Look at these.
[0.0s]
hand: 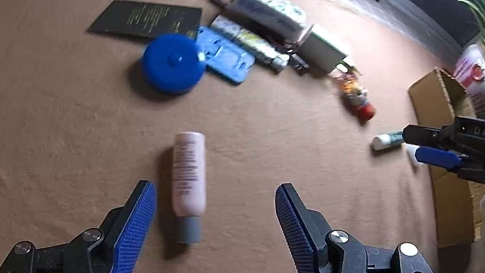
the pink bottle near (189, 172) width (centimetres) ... 2.1
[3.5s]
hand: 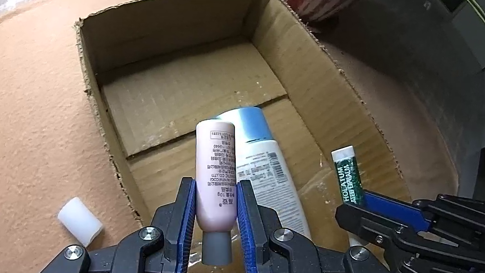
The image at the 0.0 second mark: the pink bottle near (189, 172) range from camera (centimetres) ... 15.4
